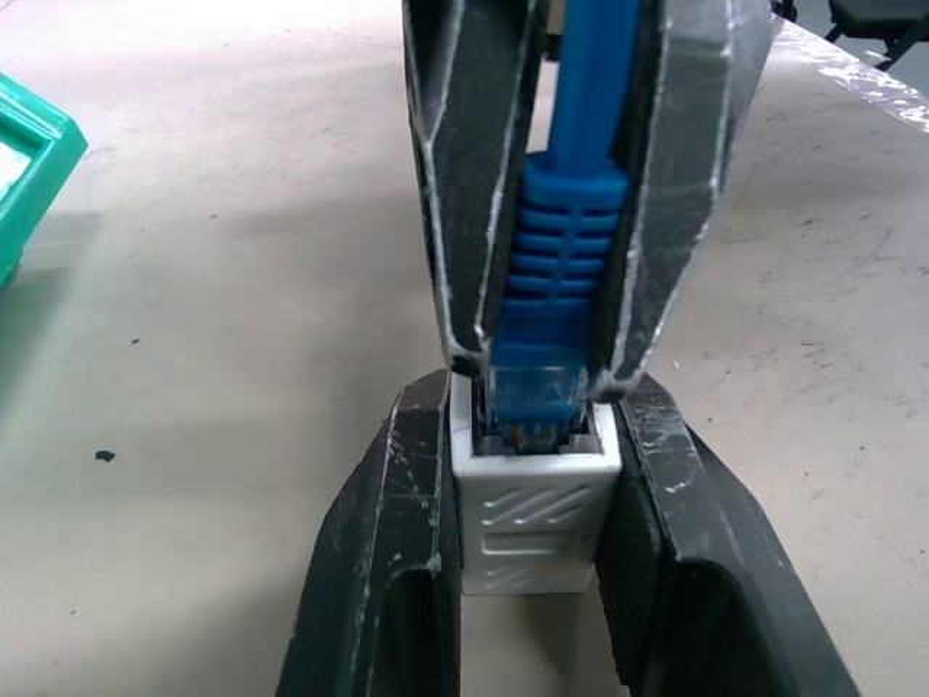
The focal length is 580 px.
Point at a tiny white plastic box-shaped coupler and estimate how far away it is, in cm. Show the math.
Pixel: (531, 500)
Endpoints: (457, 485), (611, 485)
Apparent size = 611 - 457 = 154 px
True size ~ 1.9 cm
Depth = focal length * true size / apparent size = 580 * 1.9 / 154 = 7.2 cm
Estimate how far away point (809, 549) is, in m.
0.085
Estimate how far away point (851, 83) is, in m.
0.192
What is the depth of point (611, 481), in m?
0.070
